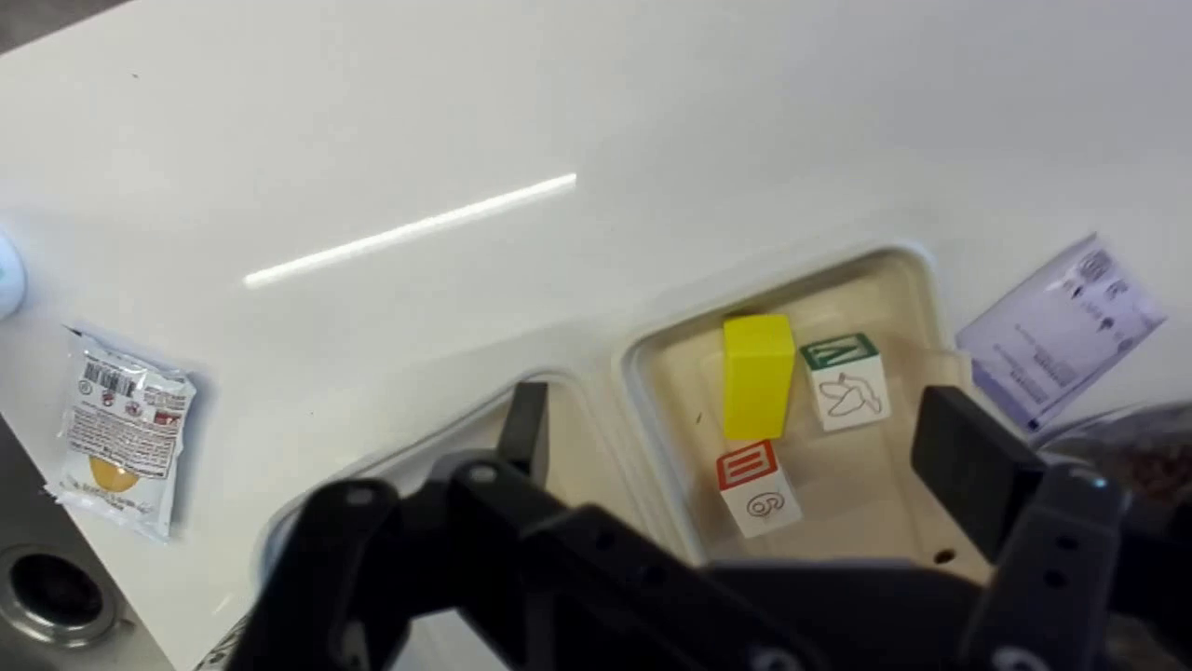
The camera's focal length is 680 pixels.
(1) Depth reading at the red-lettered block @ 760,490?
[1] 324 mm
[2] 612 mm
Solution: [1]
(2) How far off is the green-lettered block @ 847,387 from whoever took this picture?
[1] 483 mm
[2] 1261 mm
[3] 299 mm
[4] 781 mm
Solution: [3]
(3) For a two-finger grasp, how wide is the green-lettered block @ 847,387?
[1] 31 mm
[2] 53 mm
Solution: [1]
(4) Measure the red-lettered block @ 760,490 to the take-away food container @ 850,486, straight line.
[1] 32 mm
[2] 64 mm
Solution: [2]
